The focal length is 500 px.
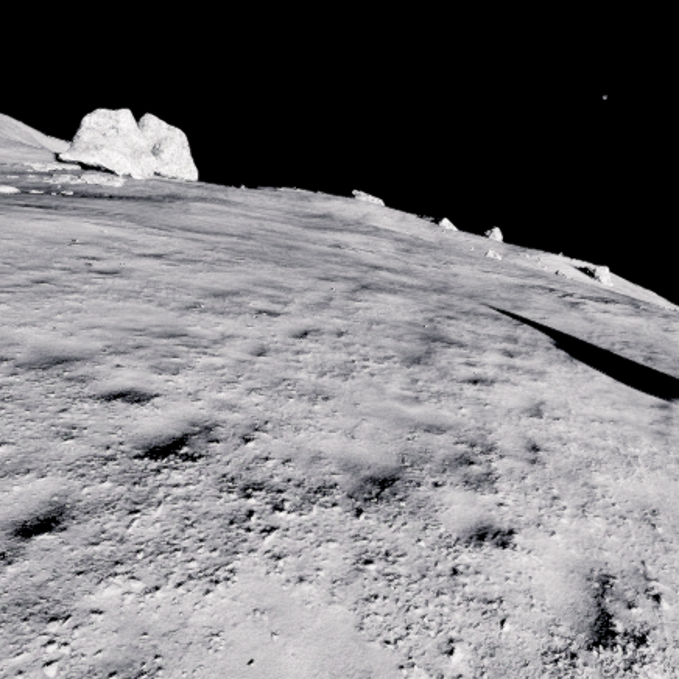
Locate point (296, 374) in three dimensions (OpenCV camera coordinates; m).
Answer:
(-0.65, 0.48, 7.38)

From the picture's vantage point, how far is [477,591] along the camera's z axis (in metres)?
4.44

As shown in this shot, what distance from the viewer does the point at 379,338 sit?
389 inches

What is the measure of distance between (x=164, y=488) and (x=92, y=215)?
1203cm

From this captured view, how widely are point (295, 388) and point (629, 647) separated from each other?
4295 millimetres

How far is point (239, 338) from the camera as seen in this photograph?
319 inches

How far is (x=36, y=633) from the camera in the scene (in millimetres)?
3143

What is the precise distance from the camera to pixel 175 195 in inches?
1182

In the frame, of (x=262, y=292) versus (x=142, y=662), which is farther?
(x=262, y=292)

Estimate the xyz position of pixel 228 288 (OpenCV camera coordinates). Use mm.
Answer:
(-2395, -1117, 10469)

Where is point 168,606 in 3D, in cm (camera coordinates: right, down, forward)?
(-117, 180, 355)

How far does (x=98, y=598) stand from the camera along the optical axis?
11.4 ft

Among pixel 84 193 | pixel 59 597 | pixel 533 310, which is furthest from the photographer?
pixel 84 193

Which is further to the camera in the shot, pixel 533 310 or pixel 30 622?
pixel 533 310

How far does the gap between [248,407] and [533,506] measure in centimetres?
342

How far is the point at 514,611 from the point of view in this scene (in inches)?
171

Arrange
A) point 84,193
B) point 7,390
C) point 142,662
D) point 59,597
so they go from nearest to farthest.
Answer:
point 142,662 → point 59,597 → point 7,390 → point 84,193

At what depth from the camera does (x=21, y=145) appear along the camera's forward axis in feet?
168

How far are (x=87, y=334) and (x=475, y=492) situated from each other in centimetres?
548

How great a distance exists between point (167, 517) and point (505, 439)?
184 inches

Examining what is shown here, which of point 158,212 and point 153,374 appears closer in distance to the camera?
point 153,374

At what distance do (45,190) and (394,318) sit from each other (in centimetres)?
2054

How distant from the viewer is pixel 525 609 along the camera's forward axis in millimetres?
4399
